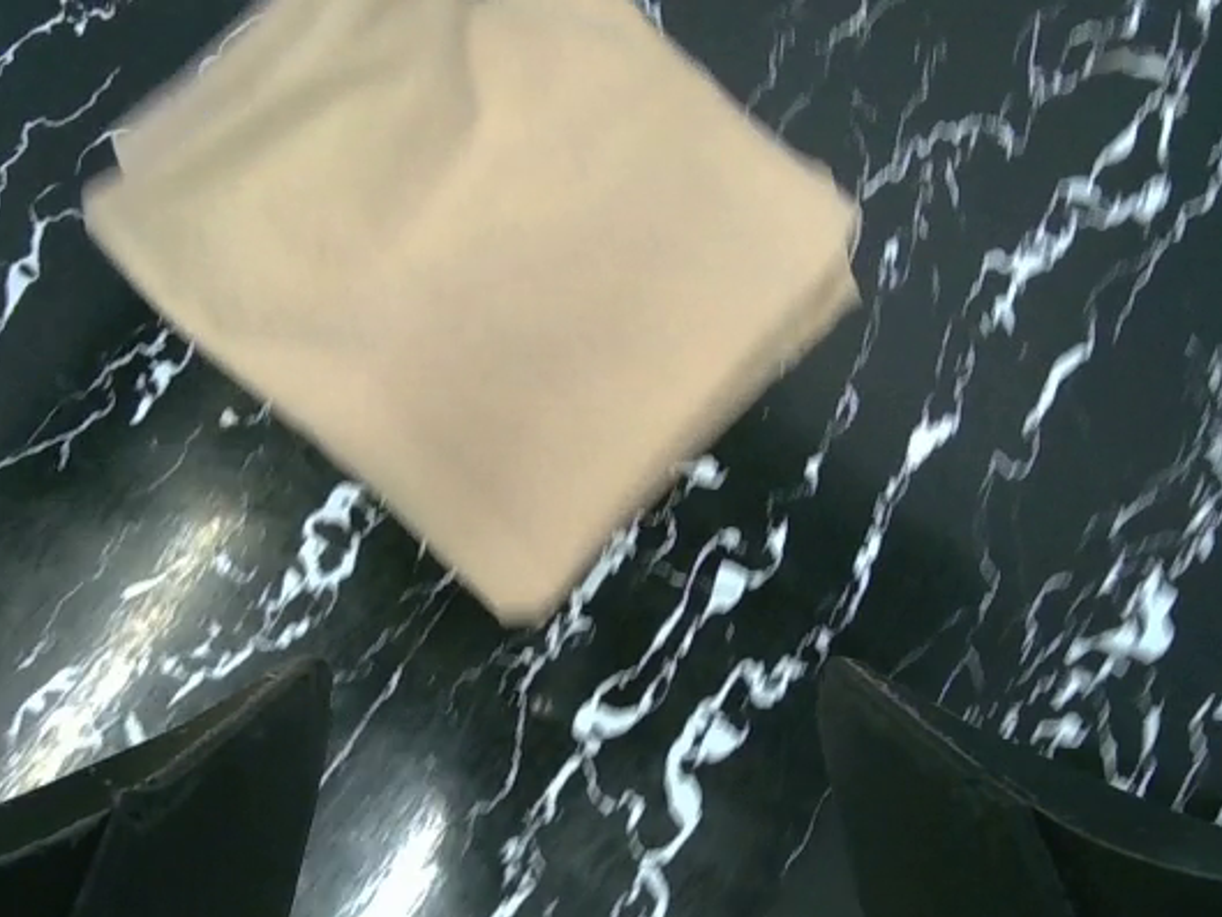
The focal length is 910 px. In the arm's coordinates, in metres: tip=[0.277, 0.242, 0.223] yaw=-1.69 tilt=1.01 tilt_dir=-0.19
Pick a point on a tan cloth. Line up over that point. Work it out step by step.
Tan cloth: pixel (483, 236)
Spot straight below the gripper: (518, 684)
Error right in the image ≈ -0.016 m
Error up in the image ≈ 0.174 m
Image right, in the arm's axes = (cos(yaw), sin(yaw)) = (cos(-1.69), sin(-1.69)) = (-0.119, -0.993)
Image up, in the arm's axes = (-sin(yaw), cos(yaw)) = (0.993, -0.119)
Move = error right · image right + error up · image up = -0.016 · (-0.119, -0.993) + 0.174 · (0.993, -0.119) = (0.175, -0.005) m
Target = tip + move = (0.277, 0.242) + (0.175, -0.005) = (0.452, 0.237) m
Distance to move = √(0.175² + (-0.005)²) = 0.175 m
Lined up to begin with (within 0.02 m)? 0.175 ≥ 0.02, so no
